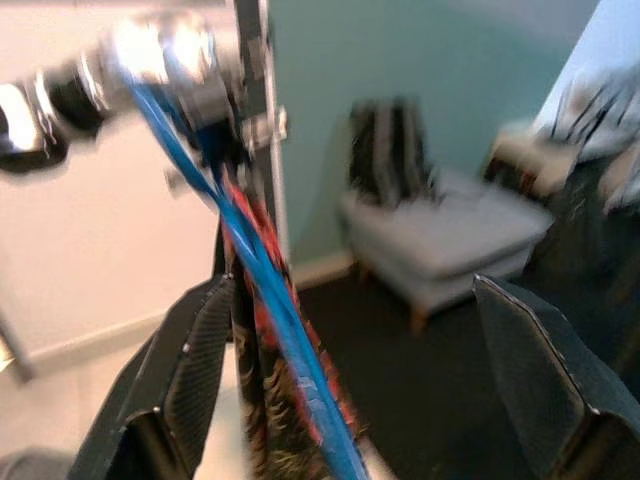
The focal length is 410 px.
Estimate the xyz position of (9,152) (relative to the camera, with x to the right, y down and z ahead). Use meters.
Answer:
(-0.293, -0.078, 0.381)

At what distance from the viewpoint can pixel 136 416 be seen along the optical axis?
6.5cm

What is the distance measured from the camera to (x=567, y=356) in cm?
7.5

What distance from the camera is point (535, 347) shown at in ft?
0.27

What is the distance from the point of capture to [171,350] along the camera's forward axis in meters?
0.08

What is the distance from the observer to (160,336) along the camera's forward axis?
3.22 inches

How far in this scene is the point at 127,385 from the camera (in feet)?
0.23

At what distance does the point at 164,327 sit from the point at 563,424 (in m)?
0.08

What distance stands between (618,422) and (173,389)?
74 millimetres

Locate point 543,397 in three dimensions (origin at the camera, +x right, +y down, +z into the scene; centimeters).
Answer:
(4.3, 3.1, 7.8)

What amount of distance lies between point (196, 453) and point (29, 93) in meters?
0.43

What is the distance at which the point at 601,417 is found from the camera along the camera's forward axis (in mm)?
65

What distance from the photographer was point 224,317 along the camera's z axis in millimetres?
100

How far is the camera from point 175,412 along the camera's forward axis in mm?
70

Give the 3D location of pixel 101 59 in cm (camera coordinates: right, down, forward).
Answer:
(-19.0, -15.3, 35.1)

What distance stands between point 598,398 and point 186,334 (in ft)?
0.24
